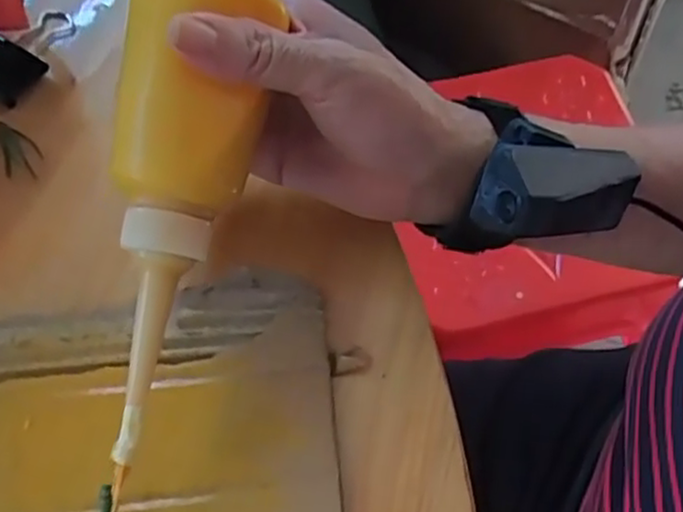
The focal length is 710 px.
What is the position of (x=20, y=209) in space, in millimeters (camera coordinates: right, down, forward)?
(-143, -21, 339)

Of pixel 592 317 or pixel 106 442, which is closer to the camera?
pixel 106 442

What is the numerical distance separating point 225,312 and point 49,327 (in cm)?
6.8

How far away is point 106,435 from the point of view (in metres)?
0.272

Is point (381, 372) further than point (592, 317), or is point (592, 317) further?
point (592, 317)

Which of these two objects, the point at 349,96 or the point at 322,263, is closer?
the point at 349,96

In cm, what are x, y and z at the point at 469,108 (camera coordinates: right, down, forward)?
(5.3, -6.1, 29.0)

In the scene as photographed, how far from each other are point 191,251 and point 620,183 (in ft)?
0.537

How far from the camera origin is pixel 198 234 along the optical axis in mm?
253

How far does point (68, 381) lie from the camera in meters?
0.283

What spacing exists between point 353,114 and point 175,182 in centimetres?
6.8

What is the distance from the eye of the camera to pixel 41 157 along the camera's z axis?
34.8 centimetres

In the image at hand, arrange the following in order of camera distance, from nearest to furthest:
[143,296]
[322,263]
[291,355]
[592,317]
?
[143,296], [291,355], [322,263], [592,317]

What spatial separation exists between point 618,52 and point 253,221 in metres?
0.786

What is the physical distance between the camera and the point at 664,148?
32.3 centimetres

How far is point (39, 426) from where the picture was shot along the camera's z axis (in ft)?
0.903

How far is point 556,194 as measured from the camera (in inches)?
9.77

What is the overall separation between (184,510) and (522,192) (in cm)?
16.4

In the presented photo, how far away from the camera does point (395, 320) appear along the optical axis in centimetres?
29.6

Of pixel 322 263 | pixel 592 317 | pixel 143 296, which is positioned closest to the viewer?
pixel 143 296

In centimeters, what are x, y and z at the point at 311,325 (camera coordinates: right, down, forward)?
(-1.2, 2.9, 29.3)

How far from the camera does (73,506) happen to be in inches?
10.29

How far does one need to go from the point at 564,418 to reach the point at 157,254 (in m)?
0.318
